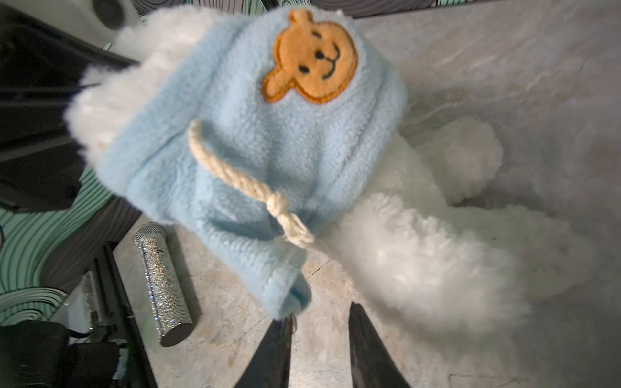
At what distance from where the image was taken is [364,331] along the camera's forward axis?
73mm

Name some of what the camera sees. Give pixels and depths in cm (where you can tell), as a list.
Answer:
- cream rope cord (235, 178)
- teddy bear (419, 262): 9.0 cm

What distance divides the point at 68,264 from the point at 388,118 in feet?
2.44

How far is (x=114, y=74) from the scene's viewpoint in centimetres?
10.0

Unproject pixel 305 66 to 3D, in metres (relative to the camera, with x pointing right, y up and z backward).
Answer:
(-0.005, 0.044, -0.082)

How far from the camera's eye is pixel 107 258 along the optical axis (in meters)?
0.51

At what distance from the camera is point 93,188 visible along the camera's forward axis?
1.600ft

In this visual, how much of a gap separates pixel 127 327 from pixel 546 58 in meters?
0.71

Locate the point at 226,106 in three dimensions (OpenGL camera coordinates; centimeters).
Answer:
(-3.4, 2.9, -8.0)

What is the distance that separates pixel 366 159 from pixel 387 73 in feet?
0.12

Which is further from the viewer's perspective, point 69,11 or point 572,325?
point 572,325

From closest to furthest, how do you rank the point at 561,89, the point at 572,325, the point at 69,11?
the point at 69,11 < the point at 572,325 < the point at 561,89

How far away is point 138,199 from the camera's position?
0.08 meters

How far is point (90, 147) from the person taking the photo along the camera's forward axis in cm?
8.8

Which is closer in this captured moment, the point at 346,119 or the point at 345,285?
the point at 346,119

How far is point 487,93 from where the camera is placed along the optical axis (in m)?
0.28

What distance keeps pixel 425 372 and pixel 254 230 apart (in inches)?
8.00

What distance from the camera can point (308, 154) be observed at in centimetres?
8.9
